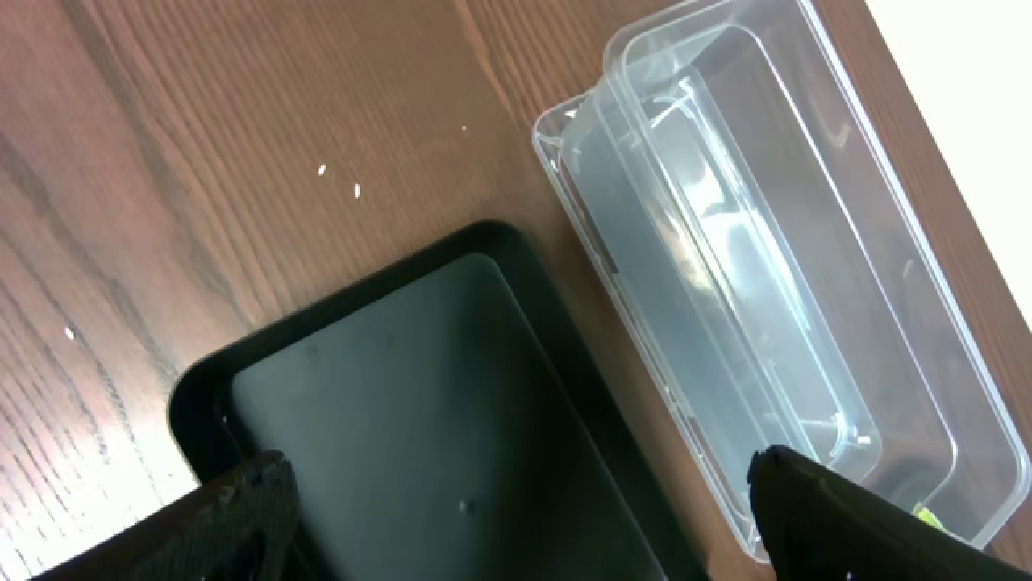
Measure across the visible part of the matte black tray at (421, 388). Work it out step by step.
Real span ≈ 18.9 cm
Edges: (292, 553), (604, 388)
Apparent span = √((604 − 292)² + (553 − 388)²) = 353 px
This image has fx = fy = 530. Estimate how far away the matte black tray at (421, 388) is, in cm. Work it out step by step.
Depth = focal length × real span / apparent span = 530 × 18.9 / 353 = 28.4 cm
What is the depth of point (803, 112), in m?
0.305
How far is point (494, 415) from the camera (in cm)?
30.3
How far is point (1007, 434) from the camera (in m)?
0.289
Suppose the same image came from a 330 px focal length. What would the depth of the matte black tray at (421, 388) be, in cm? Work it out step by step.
Depth = focal length × real span / apparent span = 330 × 18.9 / 353 = 17.7 cm
